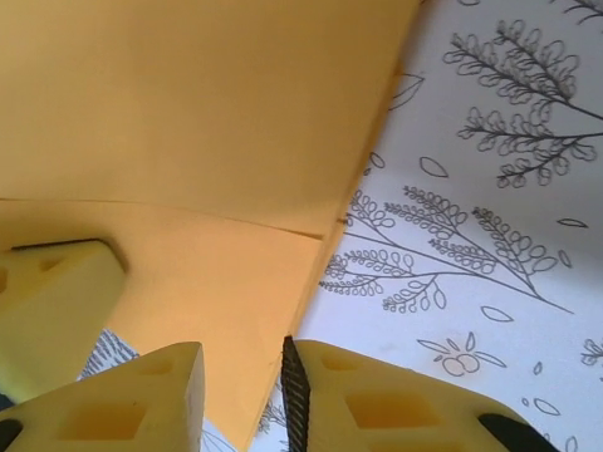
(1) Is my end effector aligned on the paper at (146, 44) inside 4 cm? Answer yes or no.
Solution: no
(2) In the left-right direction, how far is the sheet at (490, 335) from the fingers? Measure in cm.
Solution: right by 5.8 cm
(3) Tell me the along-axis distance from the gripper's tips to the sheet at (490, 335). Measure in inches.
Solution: 0.7 in
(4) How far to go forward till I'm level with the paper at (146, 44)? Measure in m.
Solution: 0.035 m
